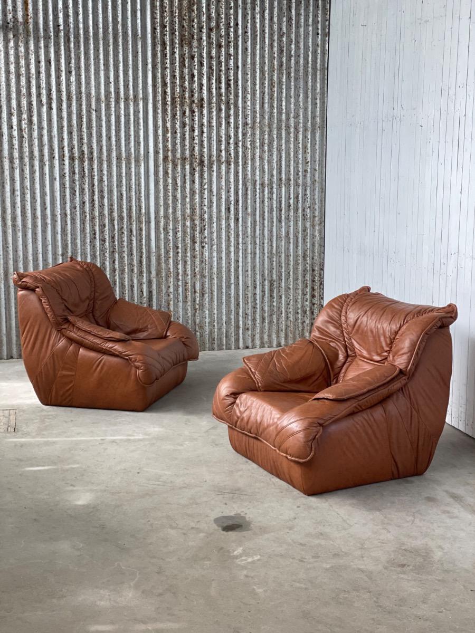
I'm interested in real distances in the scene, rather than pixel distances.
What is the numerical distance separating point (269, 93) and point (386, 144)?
1550 mm

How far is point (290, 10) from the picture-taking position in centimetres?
645

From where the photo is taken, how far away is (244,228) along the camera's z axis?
6684 mm

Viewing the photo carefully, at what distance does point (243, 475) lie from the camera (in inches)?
152

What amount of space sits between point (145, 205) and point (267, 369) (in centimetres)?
283

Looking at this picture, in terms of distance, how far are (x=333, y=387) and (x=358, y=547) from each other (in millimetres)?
879

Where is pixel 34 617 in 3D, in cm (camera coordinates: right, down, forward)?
(-72, 107, 256)

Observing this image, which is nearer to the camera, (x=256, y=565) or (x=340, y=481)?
(x=256, y=565)

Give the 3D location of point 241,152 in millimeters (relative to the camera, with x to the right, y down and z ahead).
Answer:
(36, -1494, 6586)

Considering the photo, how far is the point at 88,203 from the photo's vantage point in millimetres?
6371

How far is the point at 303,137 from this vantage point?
669cm

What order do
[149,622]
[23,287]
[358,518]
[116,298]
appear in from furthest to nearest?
[116,298]
[23,287]
[358,518]
[149,622]

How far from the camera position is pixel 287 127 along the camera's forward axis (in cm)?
664

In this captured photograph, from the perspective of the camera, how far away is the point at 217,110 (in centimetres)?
647

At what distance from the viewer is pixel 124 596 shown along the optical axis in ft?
8.84

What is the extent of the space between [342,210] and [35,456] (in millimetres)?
3543

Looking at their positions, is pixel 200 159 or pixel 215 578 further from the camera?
pixel 200 159

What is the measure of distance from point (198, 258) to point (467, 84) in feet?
9.73

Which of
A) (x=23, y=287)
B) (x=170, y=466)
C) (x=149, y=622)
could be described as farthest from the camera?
(x=23, y=287)

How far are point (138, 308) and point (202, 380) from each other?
763mm

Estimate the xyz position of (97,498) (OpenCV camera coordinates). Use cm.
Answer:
(-69, 89, 356)

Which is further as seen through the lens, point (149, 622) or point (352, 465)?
point (352, 465)

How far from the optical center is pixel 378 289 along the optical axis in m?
5.68
